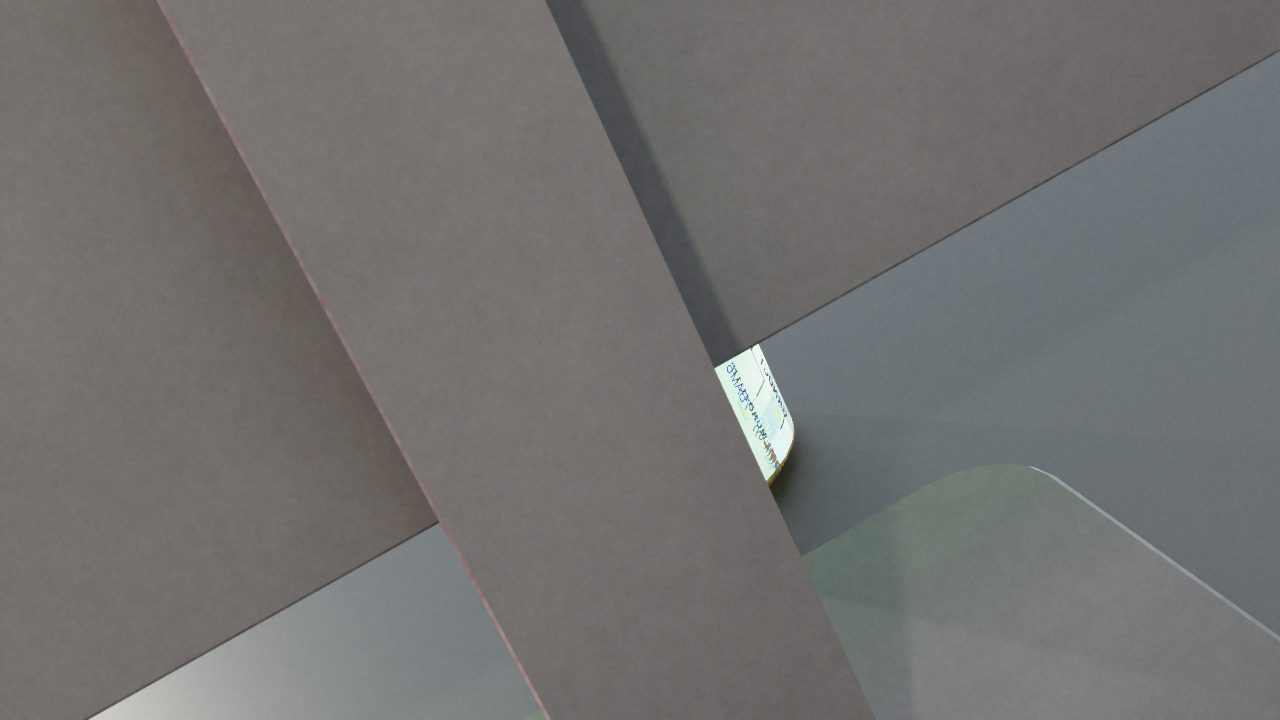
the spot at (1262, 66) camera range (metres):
0.694
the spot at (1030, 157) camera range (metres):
0.421
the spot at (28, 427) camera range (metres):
0.375
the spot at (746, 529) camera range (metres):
0.396
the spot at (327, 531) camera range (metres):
0.398
